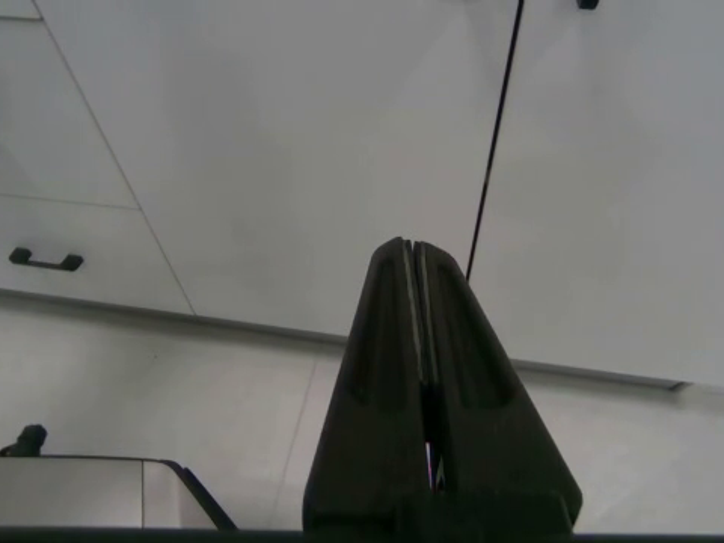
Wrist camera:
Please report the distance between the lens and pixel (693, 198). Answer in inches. Roughly 17.7 inches.
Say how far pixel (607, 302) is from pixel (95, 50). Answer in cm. Estimated: 59.9 centimetres.
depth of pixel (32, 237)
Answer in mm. Maybe 671 millimetres.
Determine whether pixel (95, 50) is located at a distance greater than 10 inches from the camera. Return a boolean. True
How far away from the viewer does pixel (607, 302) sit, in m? Maybe 0.592 metres.
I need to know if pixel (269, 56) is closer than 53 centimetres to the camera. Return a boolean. True
